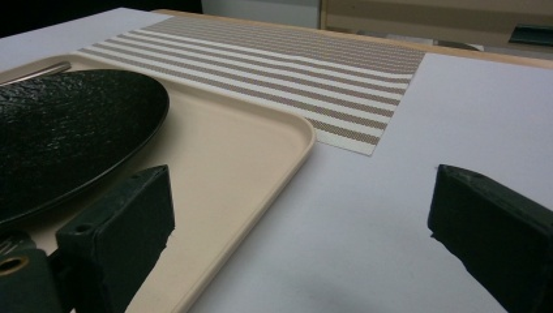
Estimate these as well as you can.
Operator: For this image, is the camera closer to the tray @ column 248, row 157 or not, when compared with the spot at column 111, row 227?
Robot: No
Operator: what's the real distance the tray @ column 248, row 157 to the spot at column 438, row 58
(in m) No need to be exact.
Robot: 0.28
Operator: Please determine how far apart the spot at column 273, row 82 and the spot at column 515, row 163 are. (in m) No need to be exact.
Robot: 0.22
Operator: Depth-wise, the spot at column 438, row 58 or the spot at column 462, row 89: which comes first?
Robot: spot at column 462, row 89
